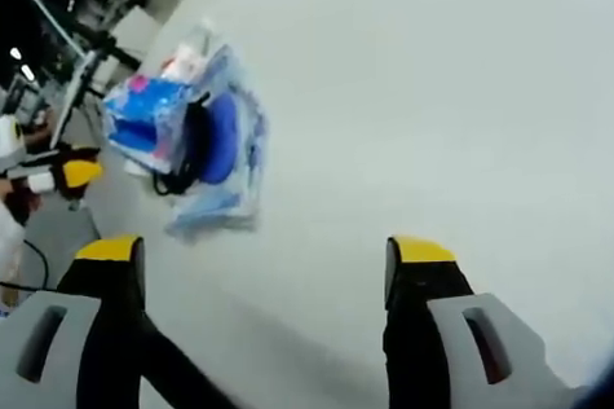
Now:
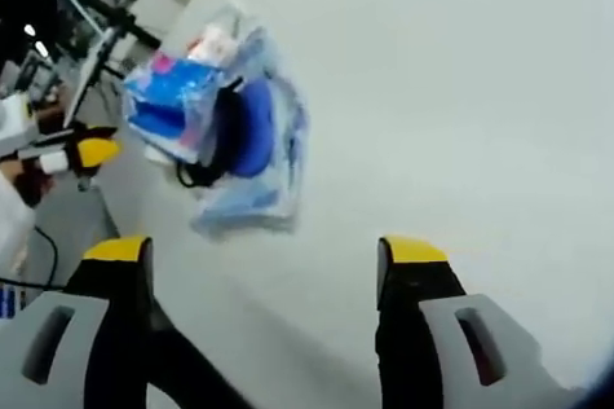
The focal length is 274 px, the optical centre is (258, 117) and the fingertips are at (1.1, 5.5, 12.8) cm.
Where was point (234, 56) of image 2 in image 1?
[203, 73]
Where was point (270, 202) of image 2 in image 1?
[234, 204]
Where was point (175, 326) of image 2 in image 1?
[158, 330]
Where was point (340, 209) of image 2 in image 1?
[297, 207]
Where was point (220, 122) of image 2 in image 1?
[189, 134]
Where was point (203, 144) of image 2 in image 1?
[174, 155]
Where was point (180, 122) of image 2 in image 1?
[153, 136]
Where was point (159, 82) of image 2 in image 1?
[135, 100]
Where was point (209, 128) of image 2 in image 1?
[180, 140]
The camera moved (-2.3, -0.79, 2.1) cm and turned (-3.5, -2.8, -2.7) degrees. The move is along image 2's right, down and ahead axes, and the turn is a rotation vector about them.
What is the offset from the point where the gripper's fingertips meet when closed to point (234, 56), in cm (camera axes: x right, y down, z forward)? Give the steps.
In image 1: (203, 73)
Lens distortion: too large to triangulate
Estimated depth ~ 33.4 cm
Right of the camera ~ -2.9 cm
Down from the camera ~ -7.6 cm
From the fingertips = (right, down, depth) - fingertips = (-2.9, -7.6, 33.4) - (1.1, 5.5, 12.8) = (-4.0, -13.1, 20.6) cm
Between the fingers? no
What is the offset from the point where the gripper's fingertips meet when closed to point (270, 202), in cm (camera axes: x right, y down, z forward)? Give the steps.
In image 1: (234, 204)
Lens distortion: too large to triangulate
Estimated depth ~ 21.1 cm
Right of the camera ~ 1.0 cm
Down from the camera ~ 6.8 cm
From the fingertips = (right, down, depth) - fingertips = (1.0, 6.8, 21.1) - (1.1, 5.5, 12.8) = (-0.1, 1.3, 8.3) cm
Between the fingers? no
